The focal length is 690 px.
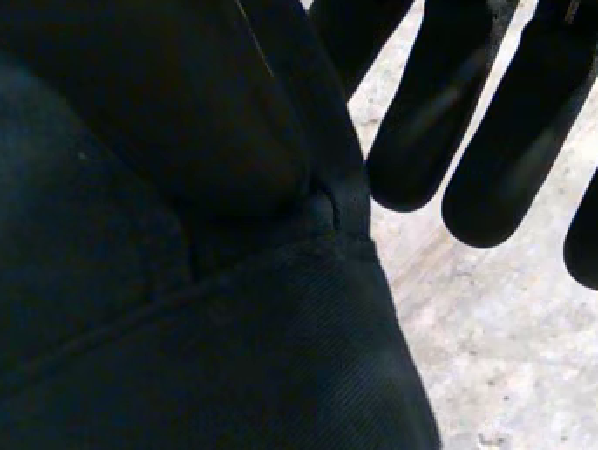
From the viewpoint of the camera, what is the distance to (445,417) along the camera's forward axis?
2.208ft

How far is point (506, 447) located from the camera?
64.4 cm

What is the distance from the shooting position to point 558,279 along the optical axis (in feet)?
2.321

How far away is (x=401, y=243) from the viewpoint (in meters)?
0.772

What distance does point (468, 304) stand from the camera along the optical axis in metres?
0.721

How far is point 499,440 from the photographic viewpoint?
0.649 metres

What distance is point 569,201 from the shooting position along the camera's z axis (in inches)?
29.40

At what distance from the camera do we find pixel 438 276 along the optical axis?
0.744 meters

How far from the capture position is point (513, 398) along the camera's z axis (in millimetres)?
664
